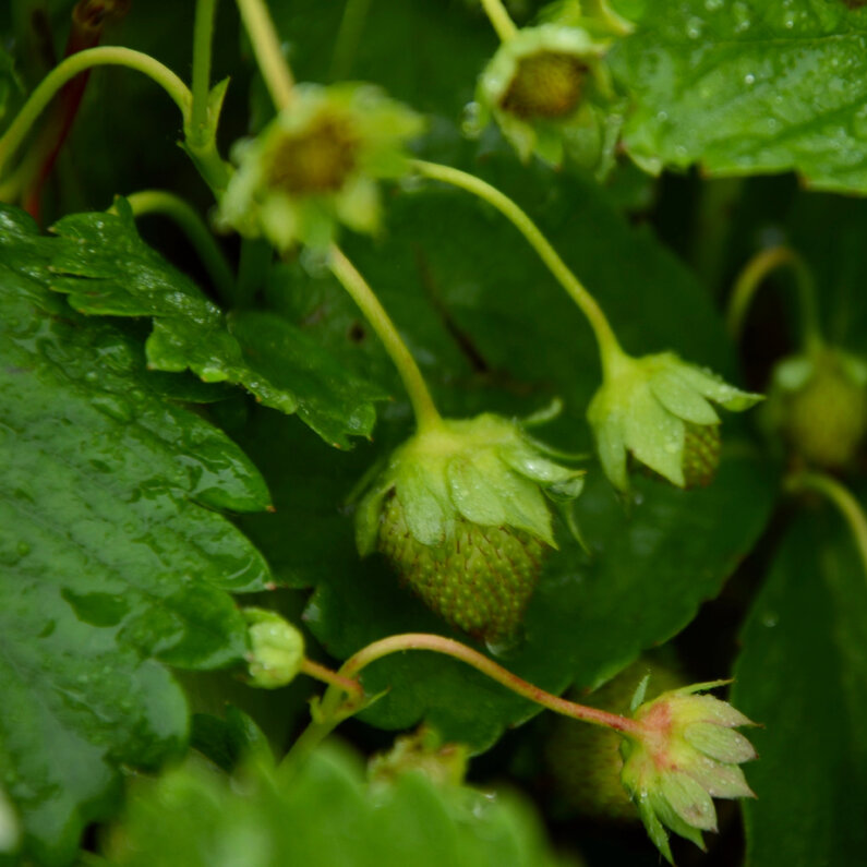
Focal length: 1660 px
(1) what's the real distance the curved stem seen at x=452, y=649 to the broad green leaf blade seen at x=519, y=378
Report lengths in inches. Leave out the unit.
Solution: 1.7
(2) I'm curious how wide the unripe green strawberry seen at x=467, y=519 is. Report lengths in inches. Leave out the unit.
Solution: 0.8
(3) Jaw opening for the broad green leaf blade seen at x=519, y=378, in inches? Leave out the unit.
Solution: 2.4
(4) camera to the broad green leaf blade seen at x=519, y=378 distance pls
Report lengths in inches. Leave out the unit.
Solution: 7.7
